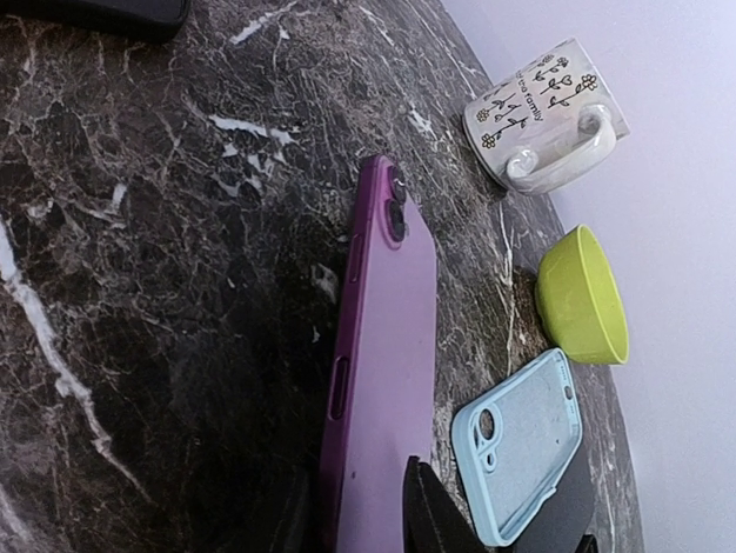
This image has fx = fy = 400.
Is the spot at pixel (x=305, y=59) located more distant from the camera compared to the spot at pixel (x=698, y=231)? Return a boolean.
false

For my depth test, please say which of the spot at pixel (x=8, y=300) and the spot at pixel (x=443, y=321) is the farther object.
the spot at pixel (x=443, y=321)

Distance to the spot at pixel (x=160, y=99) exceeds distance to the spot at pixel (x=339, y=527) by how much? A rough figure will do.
around 49 mm

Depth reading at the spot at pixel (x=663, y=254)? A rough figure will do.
around 386 mm

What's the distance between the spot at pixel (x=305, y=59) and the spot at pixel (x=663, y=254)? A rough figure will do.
around 436 mm

